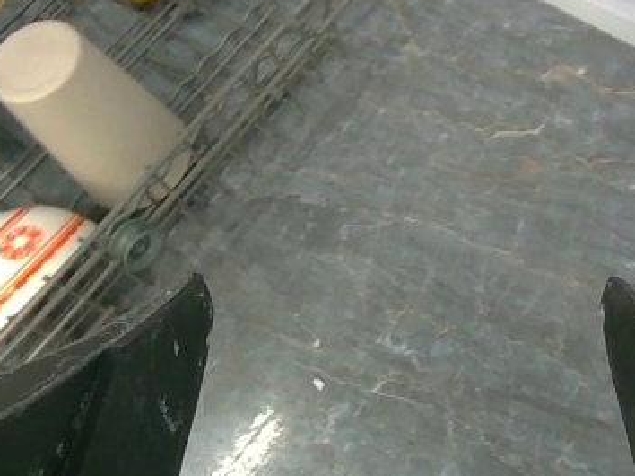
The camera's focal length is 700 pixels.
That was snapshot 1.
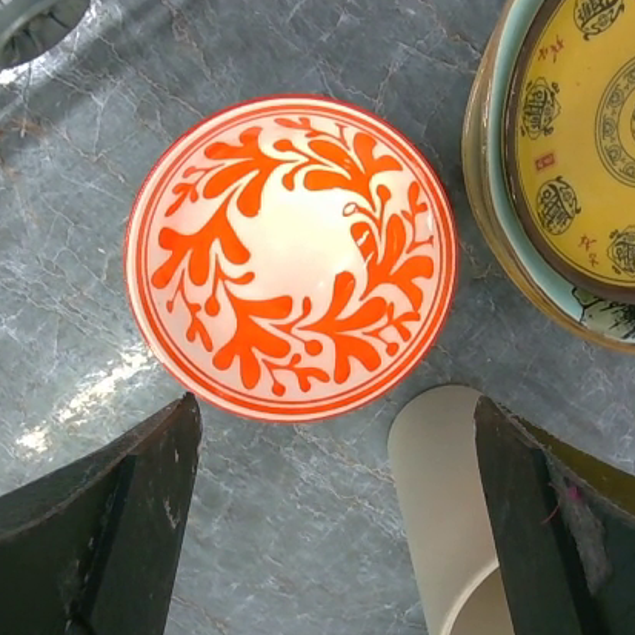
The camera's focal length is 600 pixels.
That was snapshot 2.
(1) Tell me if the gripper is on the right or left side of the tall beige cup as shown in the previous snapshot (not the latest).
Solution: Right.
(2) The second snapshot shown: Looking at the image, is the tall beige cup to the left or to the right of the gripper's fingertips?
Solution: Right.
